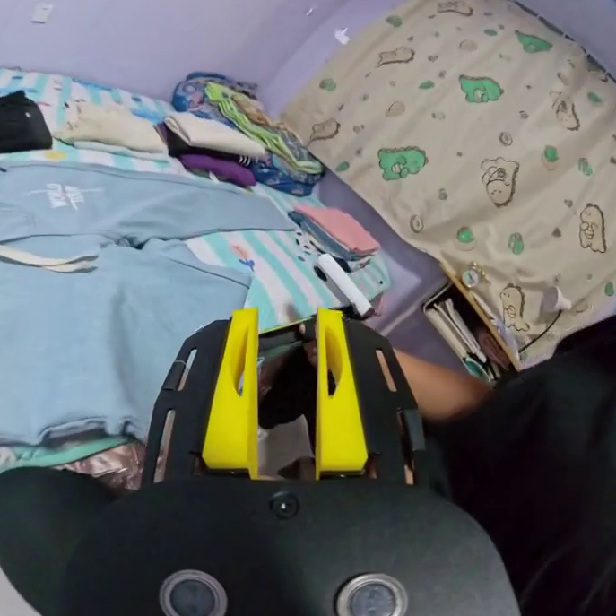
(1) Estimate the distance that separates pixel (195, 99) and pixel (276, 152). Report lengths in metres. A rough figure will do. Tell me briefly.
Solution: Pixel (276, 152) lies at a distance from pixel (195, 99) of about 0.77 metres.
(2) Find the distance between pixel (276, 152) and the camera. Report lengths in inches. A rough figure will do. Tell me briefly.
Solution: The depth of pixel (276, 152) is 48 inches.
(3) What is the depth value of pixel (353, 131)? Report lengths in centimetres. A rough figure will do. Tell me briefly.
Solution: Measured from the camera, pixel (353, 131) is 140 centimetres away.
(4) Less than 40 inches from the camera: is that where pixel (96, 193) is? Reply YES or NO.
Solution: YES
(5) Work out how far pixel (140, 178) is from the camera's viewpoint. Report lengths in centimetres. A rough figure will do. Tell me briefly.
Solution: Pixel (140, 178) is at a depth of 56 centimetres.
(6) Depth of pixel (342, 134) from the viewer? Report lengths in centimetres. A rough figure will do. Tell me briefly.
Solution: The z-distance from the camera to pixel (342, 134) is 143 centimetres.
